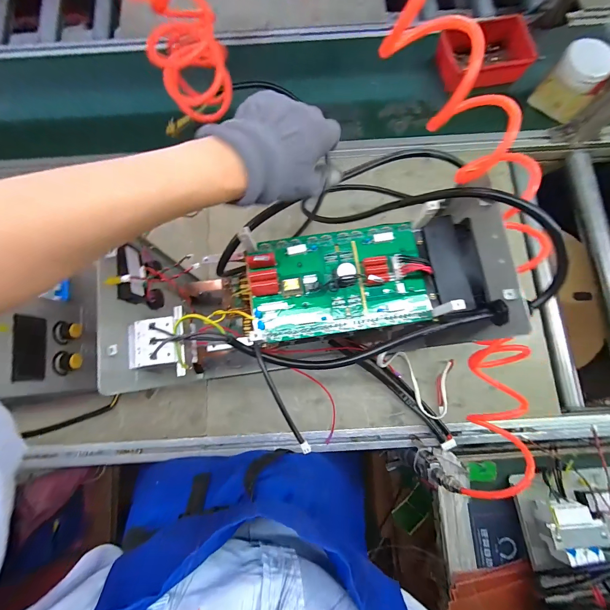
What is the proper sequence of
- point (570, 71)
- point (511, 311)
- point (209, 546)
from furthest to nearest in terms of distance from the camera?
point (570, 71)
point (511, 311)
point (209, 546)

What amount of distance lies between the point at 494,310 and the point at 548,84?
2.279 feet

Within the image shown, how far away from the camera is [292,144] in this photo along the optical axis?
9.16 inches

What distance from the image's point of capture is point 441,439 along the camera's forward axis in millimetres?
565

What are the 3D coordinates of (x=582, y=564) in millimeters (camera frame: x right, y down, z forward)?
(412, 385, 437)

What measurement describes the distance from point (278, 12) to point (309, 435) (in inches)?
40.48

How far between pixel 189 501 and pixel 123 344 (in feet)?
0.78

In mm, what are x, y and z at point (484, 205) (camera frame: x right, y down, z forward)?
(204, -114, 335)

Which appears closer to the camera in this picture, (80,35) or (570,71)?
(570,71)

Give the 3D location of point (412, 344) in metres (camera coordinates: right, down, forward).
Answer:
(0.218, 0.079, 0.596)

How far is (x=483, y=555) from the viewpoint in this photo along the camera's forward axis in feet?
1.69

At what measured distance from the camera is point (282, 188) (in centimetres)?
23.6

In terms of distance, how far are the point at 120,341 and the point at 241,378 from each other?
29.4 centimetres

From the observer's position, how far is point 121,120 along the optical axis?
3.238ft

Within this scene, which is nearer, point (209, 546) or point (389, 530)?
point (209, 546)

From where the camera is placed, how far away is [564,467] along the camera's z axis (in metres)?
0.52

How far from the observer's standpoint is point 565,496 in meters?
0.50

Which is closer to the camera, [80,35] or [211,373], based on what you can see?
[211,373]

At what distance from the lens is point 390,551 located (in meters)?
0.87

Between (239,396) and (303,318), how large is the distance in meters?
0.32

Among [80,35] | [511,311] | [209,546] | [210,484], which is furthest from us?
[80,35]

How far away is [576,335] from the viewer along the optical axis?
822mm

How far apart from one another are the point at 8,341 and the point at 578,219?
43.20 inches
